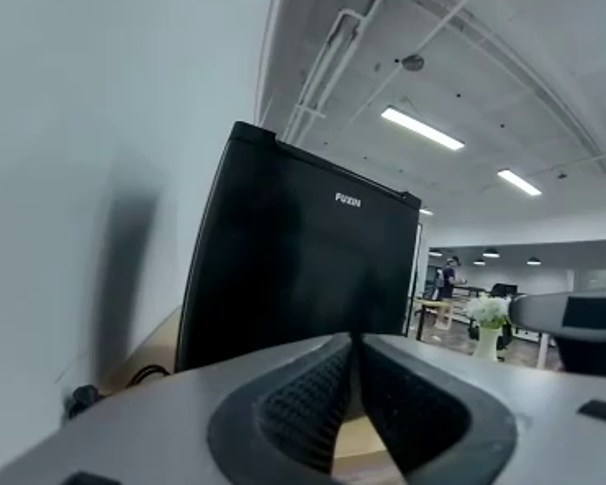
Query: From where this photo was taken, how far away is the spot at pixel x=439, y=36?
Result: 6.3 ft
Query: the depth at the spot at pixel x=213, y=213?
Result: 1.1 ft
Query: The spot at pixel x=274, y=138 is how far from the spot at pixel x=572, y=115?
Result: 14.0 ft
